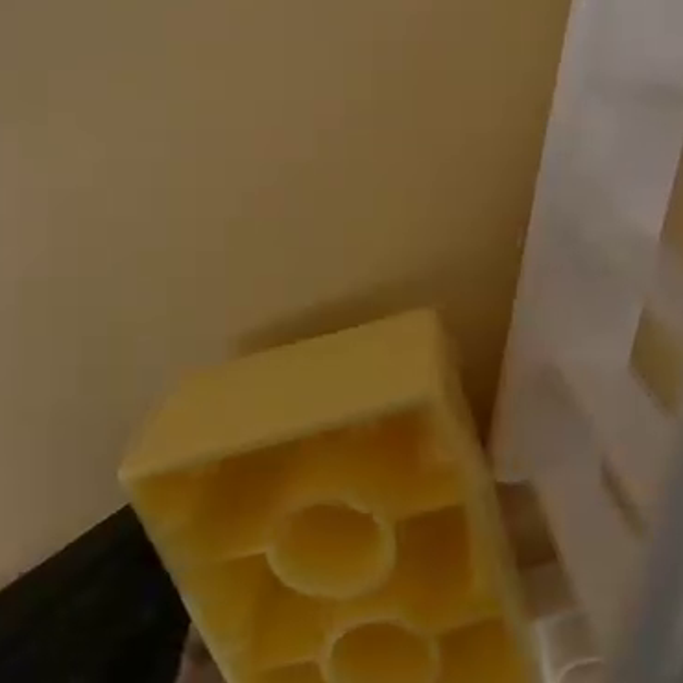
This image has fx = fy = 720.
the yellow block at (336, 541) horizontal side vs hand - Left.
